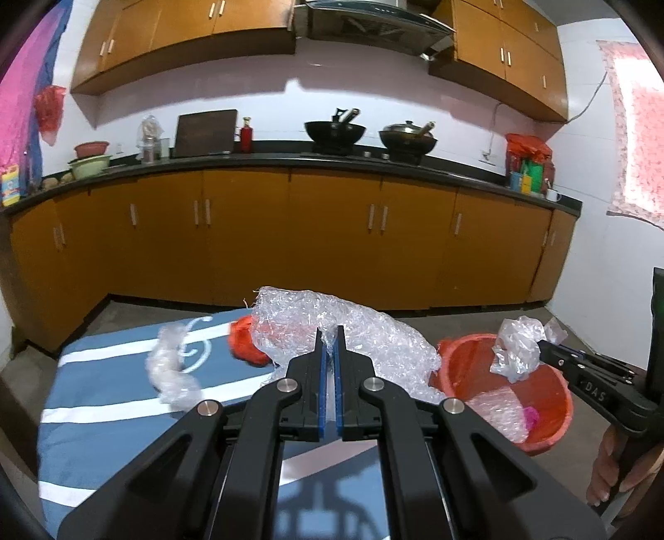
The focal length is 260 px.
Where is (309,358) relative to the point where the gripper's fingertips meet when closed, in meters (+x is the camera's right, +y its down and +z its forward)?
(-0.009, 0.000, -0.033)

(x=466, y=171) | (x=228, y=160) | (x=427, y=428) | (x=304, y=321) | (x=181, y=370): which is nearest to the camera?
(x=427, y=428)

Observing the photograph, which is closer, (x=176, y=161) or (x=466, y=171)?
(x=176, y=161)

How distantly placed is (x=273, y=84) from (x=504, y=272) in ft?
5.876

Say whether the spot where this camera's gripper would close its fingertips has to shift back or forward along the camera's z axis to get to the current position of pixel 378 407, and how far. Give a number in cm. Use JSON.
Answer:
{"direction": "back", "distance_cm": 5.9}

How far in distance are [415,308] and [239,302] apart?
90.9cm

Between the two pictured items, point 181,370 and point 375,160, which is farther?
point 375,160

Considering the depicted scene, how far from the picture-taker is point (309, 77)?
123.9cm

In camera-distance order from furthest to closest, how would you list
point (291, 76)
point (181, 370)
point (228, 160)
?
point (291, 76), point (228, 160), point (181, 370)

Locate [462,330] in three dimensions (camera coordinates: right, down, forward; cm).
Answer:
(70.9, 32.5, 124.1)

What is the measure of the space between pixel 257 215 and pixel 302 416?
1.043 meters

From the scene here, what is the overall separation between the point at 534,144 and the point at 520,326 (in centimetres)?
197.2

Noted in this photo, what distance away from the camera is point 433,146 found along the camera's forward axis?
45.37 inches

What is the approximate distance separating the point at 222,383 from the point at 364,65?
1.748 meters

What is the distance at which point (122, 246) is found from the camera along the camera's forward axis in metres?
1.005

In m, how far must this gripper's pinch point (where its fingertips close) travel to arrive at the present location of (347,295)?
1.109

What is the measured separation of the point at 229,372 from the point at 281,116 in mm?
1480

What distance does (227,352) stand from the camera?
35.8cm

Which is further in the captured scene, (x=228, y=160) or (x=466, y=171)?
(x=466, y=171)

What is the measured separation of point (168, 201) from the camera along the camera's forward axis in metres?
0.953

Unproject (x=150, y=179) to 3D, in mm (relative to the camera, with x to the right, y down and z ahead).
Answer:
(-828, -414, 896)

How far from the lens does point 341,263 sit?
115.5cm

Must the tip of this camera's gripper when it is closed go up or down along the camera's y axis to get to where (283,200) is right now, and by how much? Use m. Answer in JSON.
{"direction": "up", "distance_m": 0.323}

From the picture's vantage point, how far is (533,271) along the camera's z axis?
127.6cm

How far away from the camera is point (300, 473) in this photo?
0.201 meters

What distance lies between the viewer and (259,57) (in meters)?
1.139

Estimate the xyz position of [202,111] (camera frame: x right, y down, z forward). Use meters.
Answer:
(-0.820, -1.008, 1.246)
